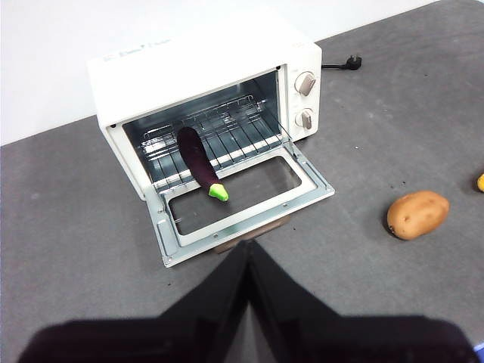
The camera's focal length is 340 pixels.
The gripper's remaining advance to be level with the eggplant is 0.407 metres.
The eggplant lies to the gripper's left.
